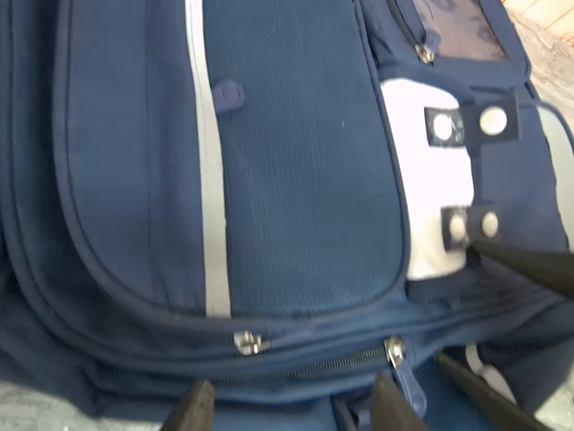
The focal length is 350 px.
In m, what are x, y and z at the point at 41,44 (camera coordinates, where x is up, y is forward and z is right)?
(0.065, 0.138, -0.099)

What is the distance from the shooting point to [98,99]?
13.0 cm

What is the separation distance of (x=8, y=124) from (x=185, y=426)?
117mm

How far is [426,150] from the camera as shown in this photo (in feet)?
0.661

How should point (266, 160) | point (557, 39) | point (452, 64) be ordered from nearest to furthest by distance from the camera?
point (266, 160) → point (452, 64) → point (557, 39)

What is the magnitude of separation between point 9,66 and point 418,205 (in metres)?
0.190

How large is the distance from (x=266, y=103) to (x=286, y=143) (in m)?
0.021

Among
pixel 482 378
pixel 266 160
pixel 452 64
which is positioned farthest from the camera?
pixel 452 64

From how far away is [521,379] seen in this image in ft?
0.653

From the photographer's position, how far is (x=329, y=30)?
0.191 m

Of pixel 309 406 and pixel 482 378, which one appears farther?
pixel 482 378

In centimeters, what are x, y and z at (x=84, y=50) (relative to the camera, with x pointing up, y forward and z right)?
(6.0, 13.3, -7.9)

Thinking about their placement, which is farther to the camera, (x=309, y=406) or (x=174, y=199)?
(x=309, y=406)

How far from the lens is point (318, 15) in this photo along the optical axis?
191mm

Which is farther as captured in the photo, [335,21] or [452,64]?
[452,64]

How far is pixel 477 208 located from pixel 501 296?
0.047 m

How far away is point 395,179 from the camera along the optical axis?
0.574 feet

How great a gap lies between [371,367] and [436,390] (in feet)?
0.203

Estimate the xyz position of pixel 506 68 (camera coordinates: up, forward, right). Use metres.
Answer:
(0.107, 0.260, 0.170)

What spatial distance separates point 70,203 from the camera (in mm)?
116

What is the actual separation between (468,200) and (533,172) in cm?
6.5

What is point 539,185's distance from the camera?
9.07 inches

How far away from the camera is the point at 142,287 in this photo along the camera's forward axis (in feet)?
0.392
